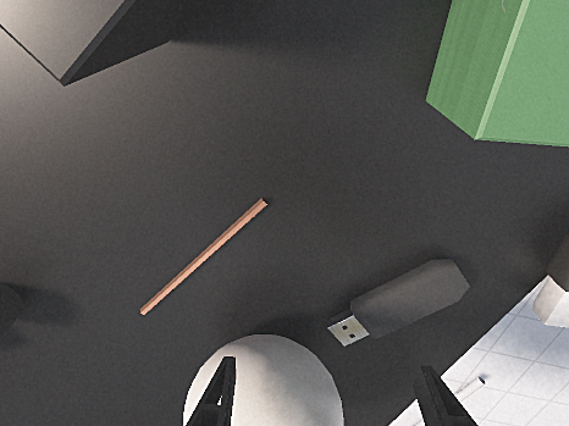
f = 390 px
Q: Is the USB stick at (401, 302) more remote from the camera than the ball at (275, 424)?
A: yes
Q: Please report the distance between the lens and the surface at (88, 314).
A: about 155 millimeters
Q: Compare the depth of the surface at (172, 116) and the block at (553, 43); which is closer to the camera?
A: the block at (553, 43)
